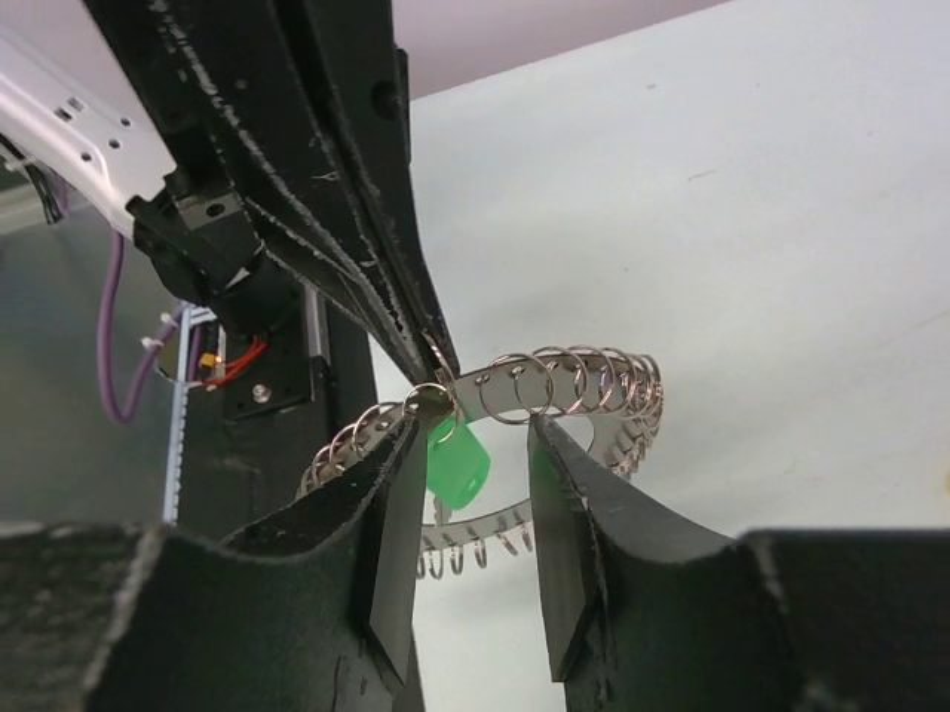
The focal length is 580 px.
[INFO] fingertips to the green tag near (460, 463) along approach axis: 0.006 metres
